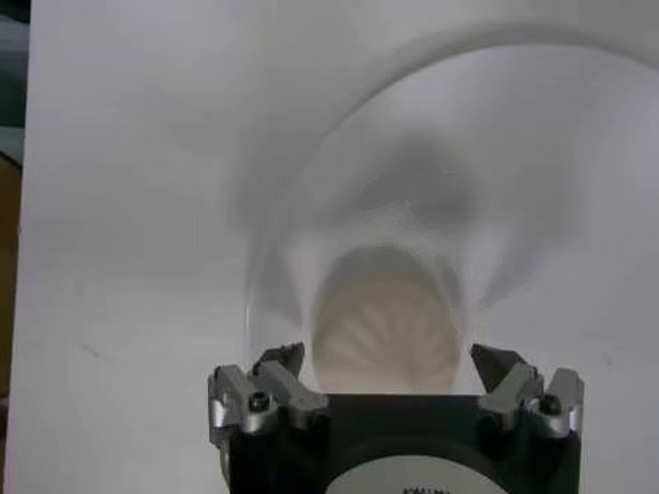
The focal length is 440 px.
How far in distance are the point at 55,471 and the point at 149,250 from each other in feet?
0.466

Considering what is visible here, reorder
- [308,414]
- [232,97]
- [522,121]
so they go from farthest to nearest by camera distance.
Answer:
1. [232,97]
2. [522,121]
3. [308,414]

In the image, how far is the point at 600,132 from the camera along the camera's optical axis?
23.2 centimetres

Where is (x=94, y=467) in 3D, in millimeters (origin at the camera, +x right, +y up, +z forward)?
(-138, -130, 270)

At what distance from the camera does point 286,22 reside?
254mm

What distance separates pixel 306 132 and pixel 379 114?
1.92 inches

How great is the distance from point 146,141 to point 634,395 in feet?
1.065

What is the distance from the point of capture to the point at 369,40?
9.92 inches

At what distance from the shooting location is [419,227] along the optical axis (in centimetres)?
24.6

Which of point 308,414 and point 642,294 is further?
point 642,294

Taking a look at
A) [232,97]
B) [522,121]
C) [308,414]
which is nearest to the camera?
[308,414]

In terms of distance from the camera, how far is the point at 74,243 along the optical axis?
264mm

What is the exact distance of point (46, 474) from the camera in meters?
0.271

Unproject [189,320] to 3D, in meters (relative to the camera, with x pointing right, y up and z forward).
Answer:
(-0.081, -0.043, 0.264)

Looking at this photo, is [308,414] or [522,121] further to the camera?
[522,121]

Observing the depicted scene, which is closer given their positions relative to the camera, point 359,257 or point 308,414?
point 308,414

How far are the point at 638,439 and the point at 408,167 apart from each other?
0.216 m

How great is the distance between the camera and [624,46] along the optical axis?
0.801 ft

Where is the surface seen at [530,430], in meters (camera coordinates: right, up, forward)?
(0.070, -0.064, 0.147)

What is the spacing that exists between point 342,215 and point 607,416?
200 millimetres

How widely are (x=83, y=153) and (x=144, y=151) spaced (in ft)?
0.112

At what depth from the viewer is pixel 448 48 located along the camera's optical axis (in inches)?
9.83

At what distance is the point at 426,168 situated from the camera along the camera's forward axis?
0.239m
